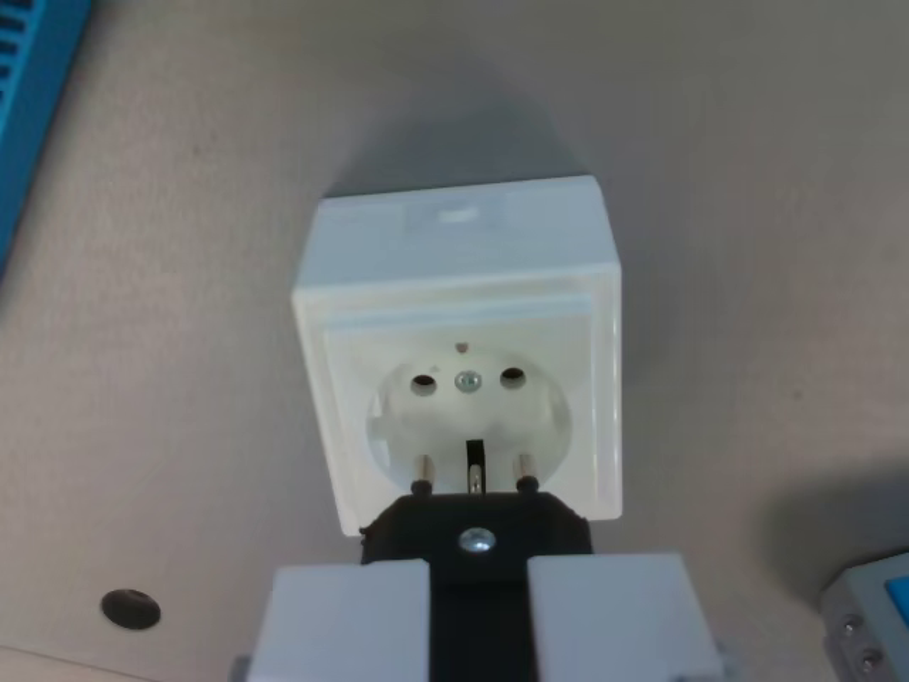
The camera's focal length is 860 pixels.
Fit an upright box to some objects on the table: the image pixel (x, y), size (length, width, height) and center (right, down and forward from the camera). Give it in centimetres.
1. white power socket: [431, 323]; [5.8, 5.6, 5.1]; [0.3, 0.1, 18.5] cm

